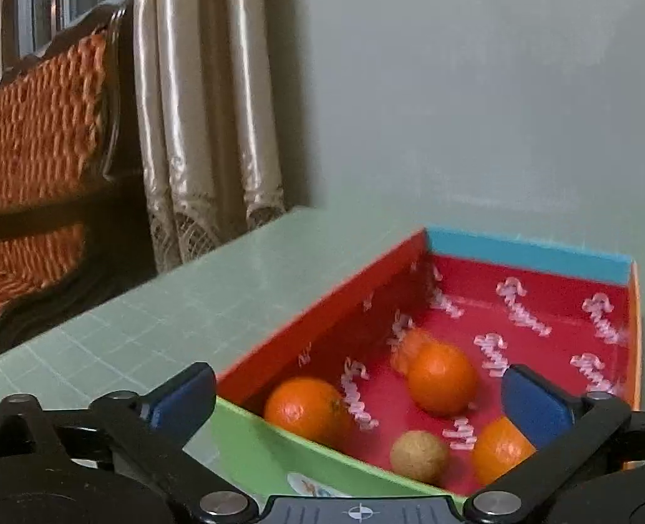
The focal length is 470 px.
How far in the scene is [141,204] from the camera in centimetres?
72.1

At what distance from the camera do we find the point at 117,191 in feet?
2.248

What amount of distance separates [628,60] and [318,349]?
0.456 metres

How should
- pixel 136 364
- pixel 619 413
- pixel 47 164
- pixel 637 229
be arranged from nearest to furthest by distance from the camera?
pixel 619 413
pixel 136 364
pixel 637 229
pixel 47 164

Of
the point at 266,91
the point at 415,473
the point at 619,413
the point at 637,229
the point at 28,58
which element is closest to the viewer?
the point at 619,413

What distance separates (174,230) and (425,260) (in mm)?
432

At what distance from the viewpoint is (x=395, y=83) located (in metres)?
0.578

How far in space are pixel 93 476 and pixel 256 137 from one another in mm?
619

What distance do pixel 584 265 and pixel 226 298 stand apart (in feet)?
0.943

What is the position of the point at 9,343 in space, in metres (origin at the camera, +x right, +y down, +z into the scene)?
(-0.487, 0.125, 0.595)

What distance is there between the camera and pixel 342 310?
270 millimetres

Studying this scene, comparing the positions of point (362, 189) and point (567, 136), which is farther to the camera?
point (362, 189)

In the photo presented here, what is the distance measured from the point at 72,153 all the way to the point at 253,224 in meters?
0.395

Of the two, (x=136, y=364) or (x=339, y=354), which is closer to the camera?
(x=339, y=354)

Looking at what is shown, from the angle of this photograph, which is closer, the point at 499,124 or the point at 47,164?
the point at 499,124

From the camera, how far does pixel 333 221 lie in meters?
0.586

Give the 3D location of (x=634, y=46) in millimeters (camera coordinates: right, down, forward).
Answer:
(338, -239, 387)

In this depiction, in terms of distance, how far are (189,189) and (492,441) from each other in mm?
555

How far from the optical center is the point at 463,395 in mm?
223

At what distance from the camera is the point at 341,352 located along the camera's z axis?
27.2cm

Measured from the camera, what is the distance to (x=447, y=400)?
0.223 metres

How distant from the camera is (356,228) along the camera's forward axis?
0.549 meters

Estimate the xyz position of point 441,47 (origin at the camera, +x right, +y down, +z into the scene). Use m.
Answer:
(0.145, -0.268, 0.523)
